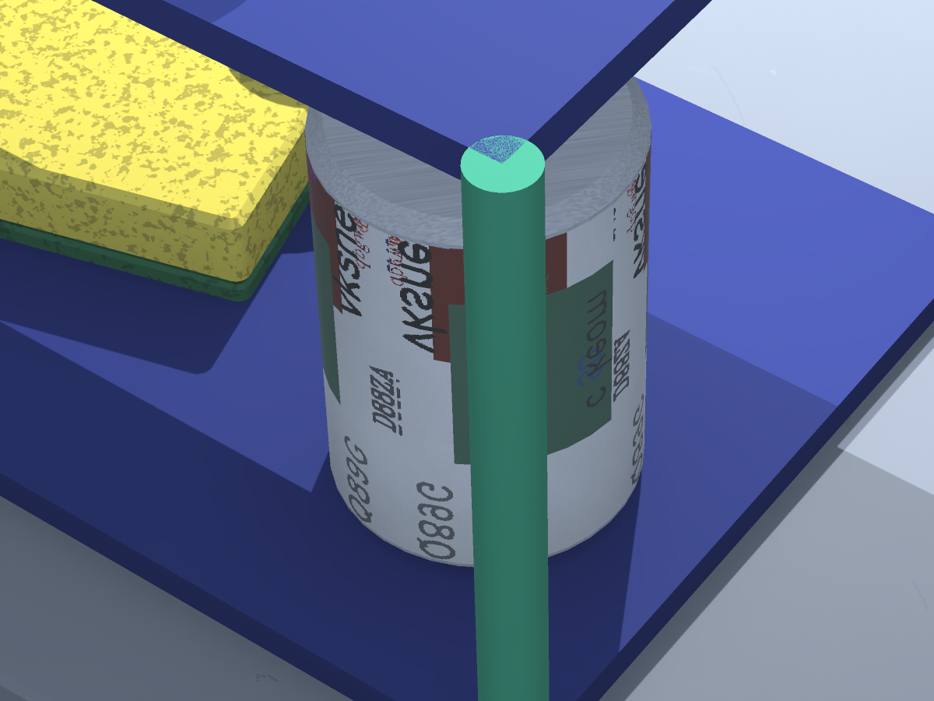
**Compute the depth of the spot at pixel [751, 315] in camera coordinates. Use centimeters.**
From the lens, the spot at pixel [751, 315] is about 81.9 centimeters away.

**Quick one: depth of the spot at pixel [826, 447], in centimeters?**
The distance between the camera and the spot at pixel [826, 447] comes out to 80.1 centimeters.

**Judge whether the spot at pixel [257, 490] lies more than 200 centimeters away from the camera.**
no

